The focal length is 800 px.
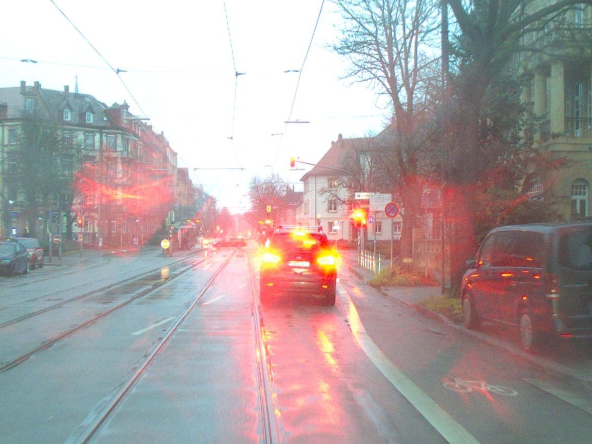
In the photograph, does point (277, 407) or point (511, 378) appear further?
point (511, 378)

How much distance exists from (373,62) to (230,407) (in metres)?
22.0

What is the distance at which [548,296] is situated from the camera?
11.3 metres

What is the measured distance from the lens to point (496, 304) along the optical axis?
11388 millimetres

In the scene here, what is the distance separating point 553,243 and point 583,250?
1.34 ft

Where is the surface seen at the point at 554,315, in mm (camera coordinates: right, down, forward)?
(3599, 1238, 11310)

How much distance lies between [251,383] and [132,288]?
52871 millimetres

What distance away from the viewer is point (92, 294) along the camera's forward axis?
71.3 feet

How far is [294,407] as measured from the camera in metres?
7.39

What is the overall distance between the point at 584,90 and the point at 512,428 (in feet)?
108

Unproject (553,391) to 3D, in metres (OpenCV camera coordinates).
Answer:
(2.86, 1.80, 9.00)

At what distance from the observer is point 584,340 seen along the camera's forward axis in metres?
11.2

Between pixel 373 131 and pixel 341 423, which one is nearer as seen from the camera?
pixel 341 423

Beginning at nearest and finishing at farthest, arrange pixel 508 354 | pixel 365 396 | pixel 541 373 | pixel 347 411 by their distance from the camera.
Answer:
pixel 347 411
pixel 365 396
pixel 541 373
pixel 508 354

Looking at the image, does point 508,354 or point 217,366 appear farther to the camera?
point 508,354

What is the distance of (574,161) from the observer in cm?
3517

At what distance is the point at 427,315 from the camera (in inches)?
727

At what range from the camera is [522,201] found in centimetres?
3285

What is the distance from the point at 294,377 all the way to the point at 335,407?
62.4 inches

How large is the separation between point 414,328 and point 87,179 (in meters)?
68.6

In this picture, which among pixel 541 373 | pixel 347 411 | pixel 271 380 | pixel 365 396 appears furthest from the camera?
pixel 541 373

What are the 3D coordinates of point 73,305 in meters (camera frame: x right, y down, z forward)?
(-5.13, 1.83, 18.33)

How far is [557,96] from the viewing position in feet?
116
